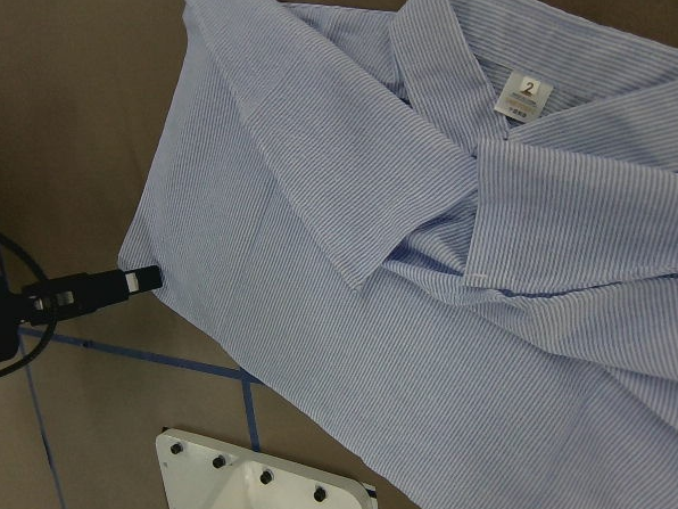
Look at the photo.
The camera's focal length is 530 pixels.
Q: how far is pixel (242,247) from pixel (502,269) in real life
In centimeters, please. Write numbers in words.
A: twenty-one centimetres
Q: So how far away from us is pixel (635,379) in this picture? In centimeters, please. Write numbers in words.
A: thirty centimetres
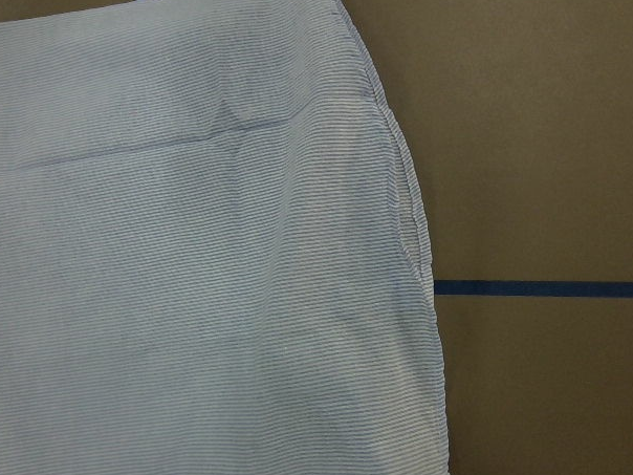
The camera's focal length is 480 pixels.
Q: how far is pixel (309,120) from pixel (461,253) in real life
In centimeters, please. Write numbers in words.
A: fourteen centimetres
Q: So how far away from us is pixel (461,253) in this picture? In centimeters, please. Write numbers in words.
A: thirty-two centimetres
